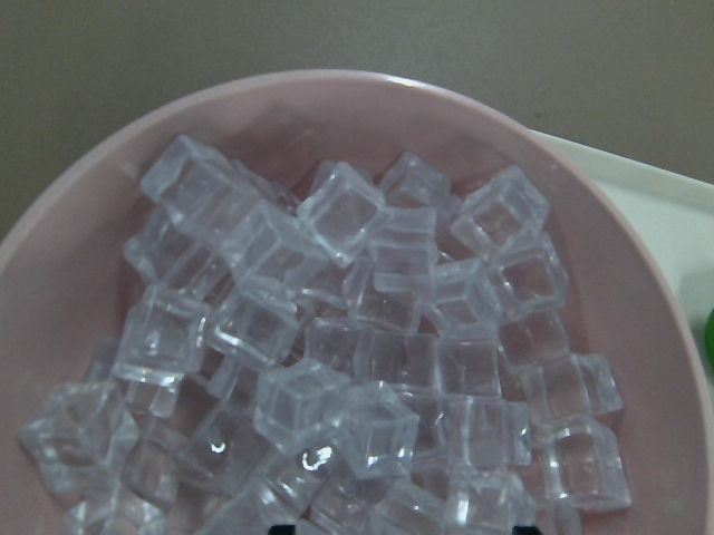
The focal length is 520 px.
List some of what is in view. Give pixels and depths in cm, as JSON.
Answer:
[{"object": "ice", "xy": [340, 211], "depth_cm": 16.1}, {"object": "pink bowl", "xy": [78, 245], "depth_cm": 14.1}]

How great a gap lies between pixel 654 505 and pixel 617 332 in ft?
0.188

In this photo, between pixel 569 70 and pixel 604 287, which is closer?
pixel 604 287

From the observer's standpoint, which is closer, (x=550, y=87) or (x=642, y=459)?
(x=642, y=459)

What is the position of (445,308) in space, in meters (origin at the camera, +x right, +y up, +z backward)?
(0.030, -0.015, -0.178)

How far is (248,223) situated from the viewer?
15.1 cm

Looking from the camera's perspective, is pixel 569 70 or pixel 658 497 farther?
pixel 569 70

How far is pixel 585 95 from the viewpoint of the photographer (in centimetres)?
30.6

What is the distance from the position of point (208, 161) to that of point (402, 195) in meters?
0.065

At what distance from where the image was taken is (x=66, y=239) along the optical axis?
136mm

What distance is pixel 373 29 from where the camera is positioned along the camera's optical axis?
285mm

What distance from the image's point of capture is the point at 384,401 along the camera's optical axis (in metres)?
0.171

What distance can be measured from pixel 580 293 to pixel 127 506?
0.168 m

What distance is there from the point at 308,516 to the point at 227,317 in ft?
0.232

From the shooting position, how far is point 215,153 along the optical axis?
153 millimetres

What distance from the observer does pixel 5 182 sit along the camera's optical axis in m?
0.223

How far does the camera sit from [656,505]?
169 mm

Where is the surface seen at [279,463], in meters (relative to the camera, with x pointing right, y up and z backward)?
(-0.026, -0.064, -0.167)
